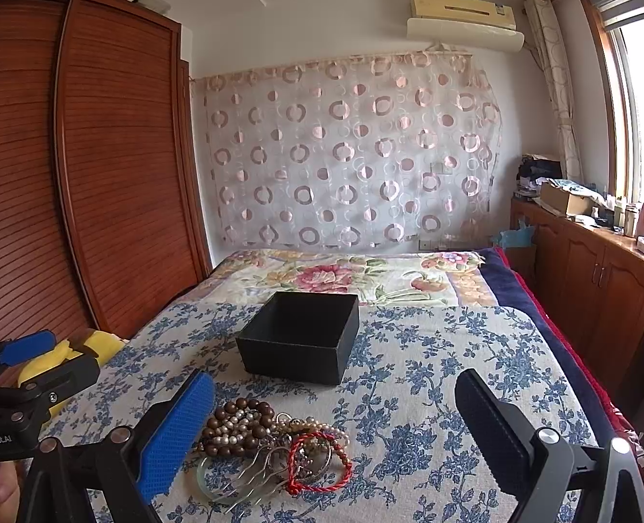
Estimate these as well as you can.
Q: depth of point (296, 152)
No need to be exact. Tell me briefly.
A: The depth of point (296, 152) is 2.14 m.
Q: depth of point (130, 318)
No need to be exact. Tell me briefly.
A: The depth of point (130, 318) is 0.98 m.
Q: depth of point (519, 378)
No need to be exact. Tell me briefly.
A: The depth of point (519, 378) is 0.28 m.
